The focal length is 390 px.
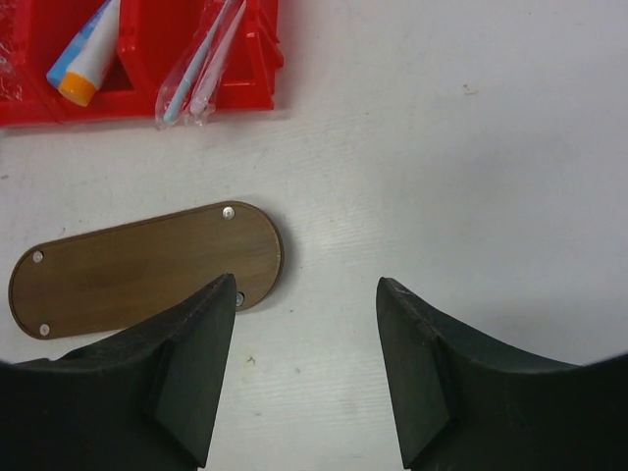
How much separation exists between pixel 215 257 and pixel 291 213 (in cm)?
8.1

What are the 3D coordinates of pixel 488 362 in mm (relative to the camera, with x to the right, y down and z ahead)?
(30, 22, 66)

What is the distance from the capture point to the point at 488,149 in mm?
326

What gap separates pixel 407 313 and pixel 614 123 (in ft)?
1.036

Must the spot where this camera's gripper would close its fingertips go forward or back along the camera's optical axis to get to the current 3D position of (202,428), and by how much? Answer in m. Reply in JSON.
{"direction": "back", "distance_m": 0.046}

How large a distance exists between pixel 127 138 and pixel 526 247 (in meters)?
0.407

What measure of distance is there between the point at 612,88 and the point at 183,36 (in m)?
0.388

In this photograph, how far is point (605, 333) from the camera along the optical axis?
0.967 ft

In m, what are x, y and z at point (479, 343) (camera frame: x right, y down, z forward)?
(0.035, 0.023, 0.081)

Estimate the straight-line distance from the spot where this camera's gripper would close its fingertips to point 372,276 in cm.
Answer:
20.1

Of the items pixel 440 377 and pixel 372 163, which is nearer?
pixel 440 377

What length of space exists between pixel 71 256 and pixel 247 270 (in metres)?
0.195

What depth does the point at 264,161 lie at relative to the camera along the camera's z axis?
0.376 m

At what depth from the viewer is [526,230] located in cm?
31.4

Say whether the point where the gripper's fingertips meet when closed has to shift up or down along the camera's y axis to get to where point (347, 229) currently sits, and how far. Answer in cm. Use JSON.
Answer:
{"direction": "up", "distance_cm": 2.3}

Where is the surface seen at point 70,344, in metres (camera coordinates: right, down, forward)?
(-0.261, 0.120, 0.413)

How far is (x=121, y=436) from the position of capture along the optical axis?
0.062m

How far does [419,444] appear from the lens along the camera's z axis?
8.9 cm

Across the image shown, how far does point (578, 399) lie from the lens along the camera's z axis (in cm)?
4.2

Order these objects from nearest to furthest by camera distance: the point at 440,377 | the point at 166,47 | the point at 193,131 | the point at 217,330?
the point at 440,377 → the point at 217,330 → the point at 166,47 → the point at 193,131

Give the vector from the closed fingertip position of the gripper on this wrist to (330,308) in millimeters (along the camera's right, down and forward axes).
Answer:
(19, 48, 199)

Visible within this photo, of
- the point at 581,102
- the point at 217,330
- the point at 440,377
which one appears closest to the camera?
the point at 440,377

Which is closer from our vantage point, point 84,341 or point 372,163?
point 372,163

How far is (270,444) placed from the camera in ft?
1.155

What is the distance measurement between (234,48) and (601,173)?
0.329m

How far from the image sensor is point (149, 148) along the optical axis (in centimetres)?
40.9
